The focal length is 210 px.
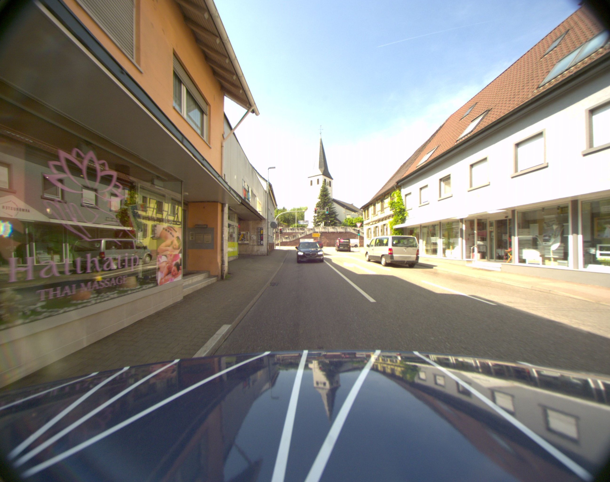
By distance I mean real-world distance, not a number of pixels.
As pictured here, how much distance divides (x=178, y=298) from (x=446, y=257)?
609 inches

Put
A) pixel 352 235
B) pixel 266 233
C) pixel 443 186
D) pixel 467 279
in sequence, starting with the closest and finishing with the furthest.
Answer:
pixel 467 279, pixel 443 186, pixel 266 233, pixel 352 235

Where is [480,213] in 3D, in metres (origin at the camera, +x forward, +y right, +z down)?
(10.02, 8.17, -1.42)

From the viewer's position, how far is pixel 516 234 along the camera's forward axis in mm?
9377

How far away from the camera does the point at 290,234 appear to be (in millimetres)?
59159

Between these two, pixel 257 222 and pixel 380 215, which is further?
pixel 380 215

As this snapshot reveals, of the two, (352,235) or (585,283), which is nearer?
(585,283)

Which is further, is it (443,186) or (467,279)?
(443,186)

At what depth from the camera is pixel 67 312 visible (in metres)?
2.95

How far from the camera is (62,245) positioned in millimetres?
5767

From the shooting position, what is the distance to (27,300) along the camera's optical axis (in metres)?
2.65

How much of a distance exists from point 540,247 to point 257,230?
17.4m

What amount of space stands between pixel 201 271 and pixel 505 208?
1193cm

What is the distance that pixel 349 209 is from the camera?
70.4 meters

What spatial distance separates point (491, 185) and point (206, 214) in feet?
42.2

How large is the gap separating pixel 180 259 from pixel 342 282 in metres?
5.86

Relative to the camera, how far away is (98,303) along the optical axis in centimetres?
323

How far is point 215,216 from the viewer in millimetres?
7284

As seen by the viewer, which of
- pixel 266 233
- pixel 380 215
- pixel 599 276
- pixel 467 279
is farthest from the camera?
pixel 380 215

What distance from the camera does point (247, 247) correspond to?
61.0 ft

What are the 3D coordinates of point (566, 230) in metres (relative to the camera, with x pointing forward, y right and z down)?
(7.96, 9.67, -0.46)

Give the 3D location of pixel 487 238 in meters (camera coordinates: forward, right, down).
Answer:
(12.06, 10.23, -0.24)

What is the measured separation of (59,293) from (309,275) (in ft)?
27.8
